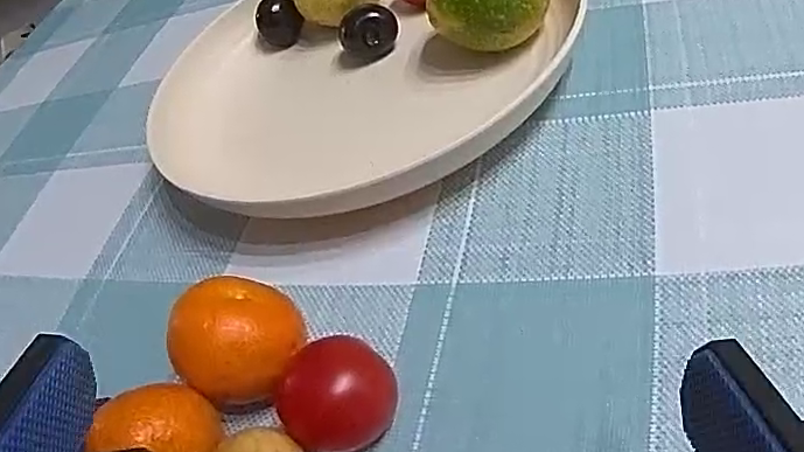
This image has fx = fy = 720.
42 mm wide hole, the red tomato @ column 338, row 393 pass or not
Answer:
yep
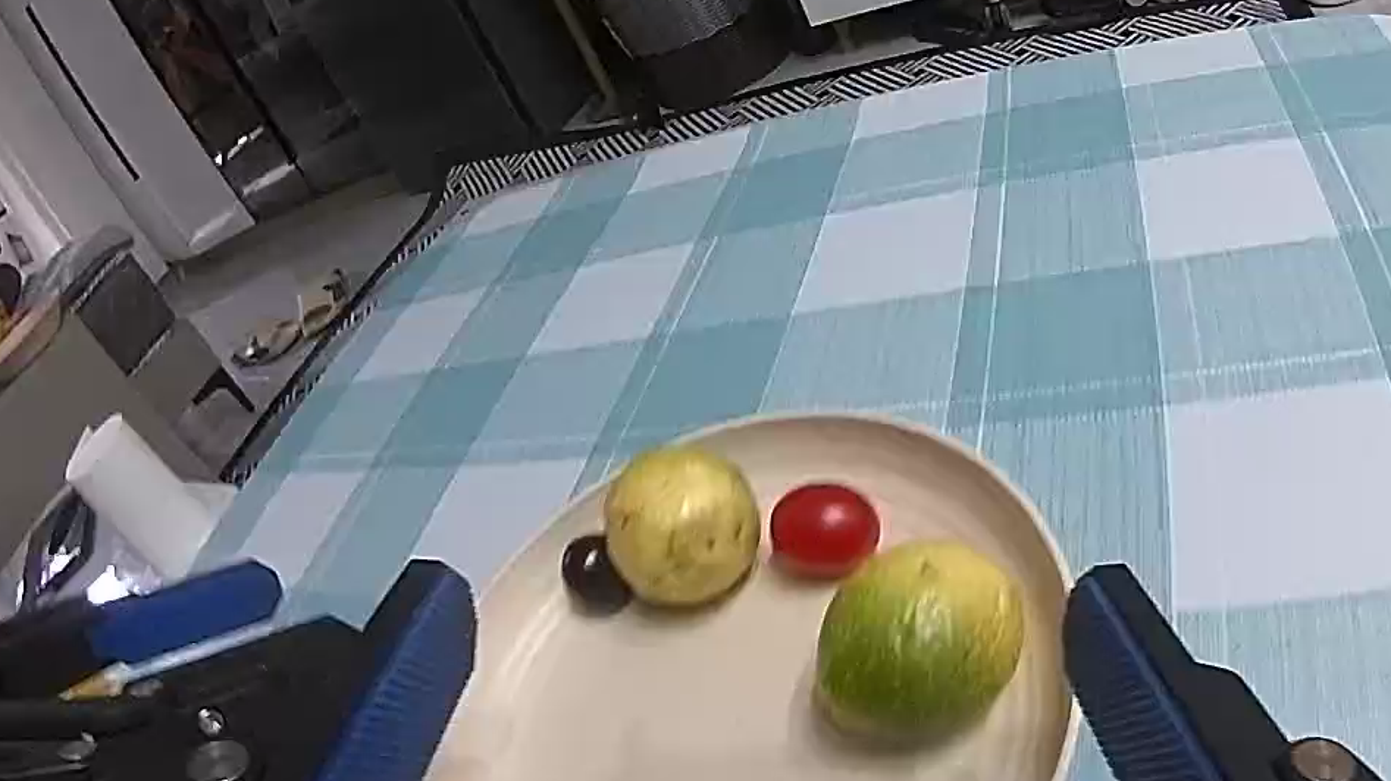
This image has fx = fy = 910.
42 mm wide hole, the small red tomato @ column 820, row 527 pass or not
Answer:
yep
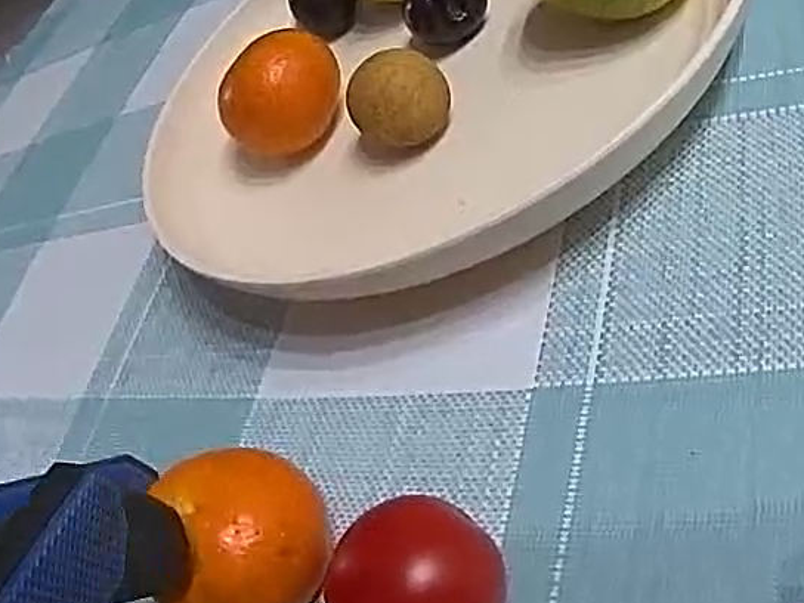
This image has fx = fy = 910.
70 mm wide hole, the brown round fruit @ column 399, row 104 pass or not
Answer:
yep
